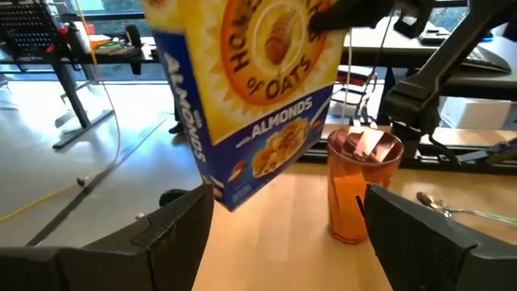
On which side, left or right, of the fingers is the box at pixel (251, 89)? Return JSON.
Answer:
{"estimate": "left"}
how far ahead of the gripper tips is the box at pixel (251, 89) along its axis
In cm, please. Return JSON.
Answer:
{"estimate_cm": 16.4}
